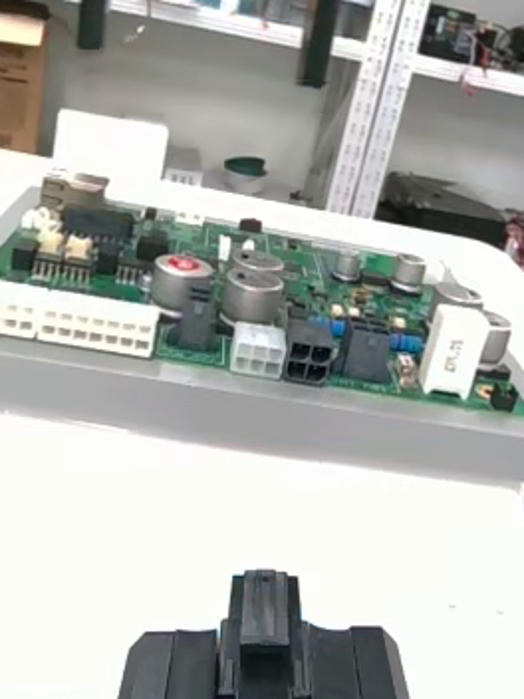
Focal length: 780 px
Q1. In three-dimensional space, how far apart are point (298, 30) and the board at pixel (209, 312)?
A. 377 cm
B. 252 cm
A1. B. 252 cm

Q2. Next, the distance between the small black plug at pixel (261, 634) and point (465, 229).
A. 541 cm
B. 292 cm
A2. B. 292 cm

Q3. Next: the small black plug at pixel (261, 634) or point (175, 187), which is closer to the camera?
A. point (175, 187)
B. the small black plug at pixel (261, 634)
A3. B. the small black plug at pixel (261, 634)

